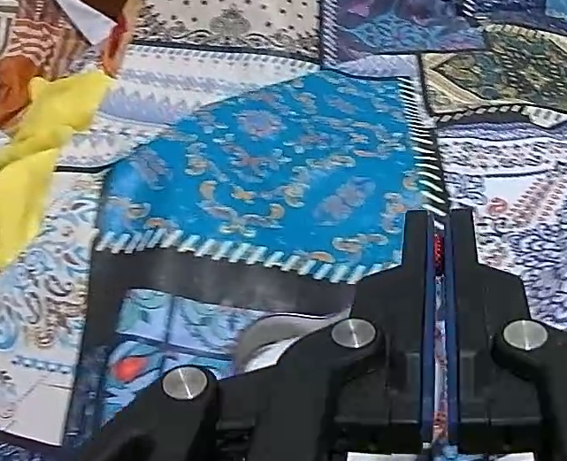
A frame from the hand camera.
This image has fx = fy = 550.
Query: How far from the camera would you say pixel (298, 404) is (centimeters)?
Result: Approximately 7.5 cm.
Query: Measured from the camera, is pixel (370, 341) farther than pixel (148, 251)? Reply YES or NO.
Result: NO.
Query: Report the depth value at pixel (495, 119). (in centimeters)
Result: Approximately 40.1 cm.
